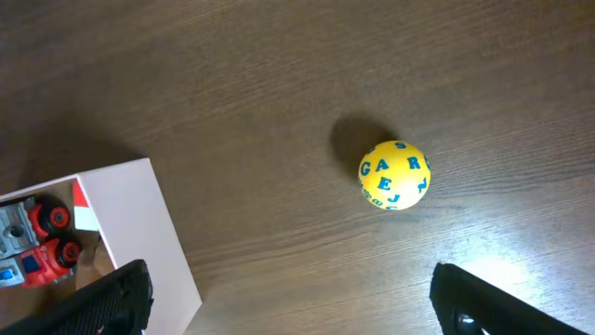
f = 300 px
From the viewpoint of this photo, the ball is 26.1 centimetres away.
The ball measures 6.2 centimetres across.
